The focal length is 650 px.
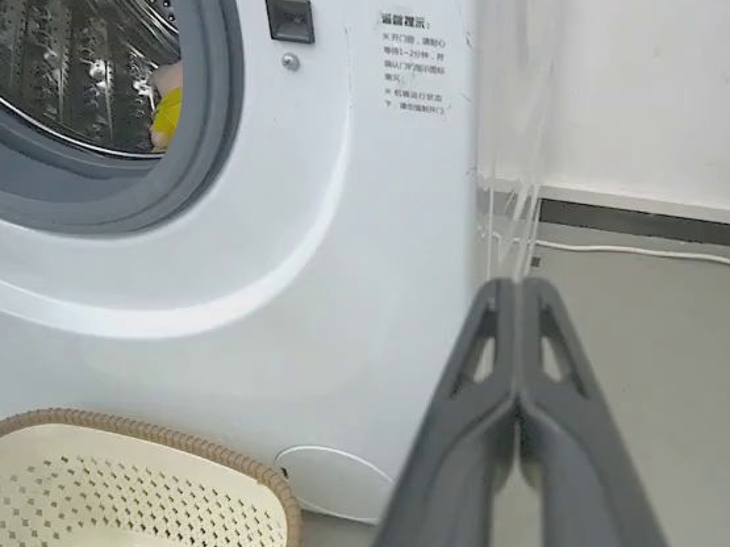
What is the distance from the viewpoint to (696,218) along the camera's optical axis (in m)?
0.85

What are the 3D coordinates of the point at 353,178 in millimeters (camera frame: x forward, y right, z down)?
(353, -6, -52)

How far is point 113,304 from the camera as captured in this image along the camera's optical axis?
0.53 meters

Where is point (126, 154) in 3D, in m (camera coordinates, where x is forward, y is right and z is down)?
(0.550, -0.183, -0.094)

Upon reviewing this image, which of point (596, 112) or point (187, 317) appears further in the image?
point (596, 112)

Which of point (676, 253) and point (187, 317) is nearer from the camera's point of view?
point (187, 317)

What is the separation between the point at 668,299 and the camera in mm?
815

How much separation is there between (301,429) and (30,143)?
1.009 feet

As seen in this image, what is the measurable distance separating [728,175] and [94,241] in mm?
753

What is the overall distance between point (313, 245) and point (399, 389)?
0.419 ft

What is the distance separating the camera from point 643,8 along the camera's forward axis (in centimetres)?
72.1

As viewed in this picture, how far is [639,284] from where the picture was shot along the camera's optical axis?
2.773ft

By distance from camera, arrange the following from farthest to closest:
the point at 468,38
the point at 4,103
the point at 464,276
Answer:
1. the point at 4,103
2. the point at 464,276
3. the point at 468,38

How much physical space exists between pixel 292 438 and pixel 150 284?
162 millimetres

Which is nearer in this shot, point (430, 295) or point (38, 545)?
point (430, 295)

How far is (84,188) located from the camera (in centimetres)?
50.6

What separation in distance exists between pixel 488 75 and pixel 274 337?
241 mm

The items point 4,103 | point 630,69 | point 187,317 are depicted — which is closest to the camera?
point 187,317

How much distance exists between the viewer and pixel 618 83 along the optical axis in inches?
31.01

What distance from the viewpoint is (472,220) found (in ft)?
1.14

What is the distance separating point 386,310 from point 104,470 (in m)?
0.34

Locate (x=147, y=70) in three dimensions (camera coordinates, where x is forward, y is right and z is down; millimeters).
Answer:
(669, -205, -197)

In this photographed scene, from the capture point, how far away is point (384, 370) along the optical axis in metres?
0.45
